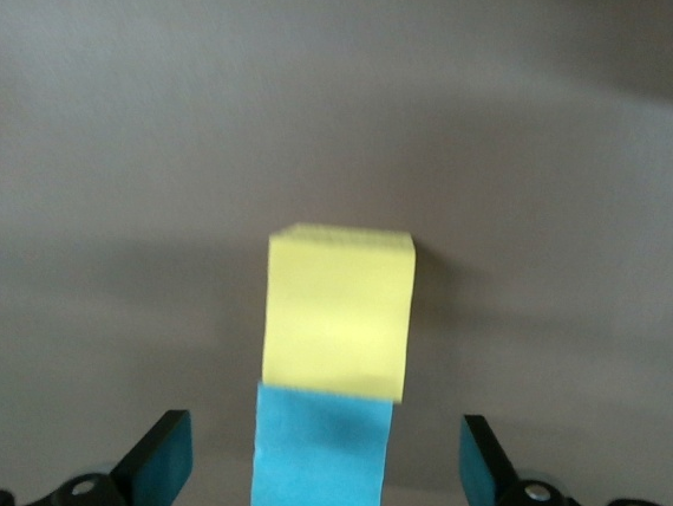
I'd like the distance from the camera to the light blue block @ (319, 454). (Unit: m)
0.183 meters

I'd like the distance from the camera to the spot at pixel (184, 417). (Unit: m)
0.146 meters

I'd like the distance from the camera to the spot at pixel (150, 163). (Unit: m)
0.244 meters

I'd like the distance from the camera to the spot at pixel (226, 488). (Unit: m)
0.266 meters

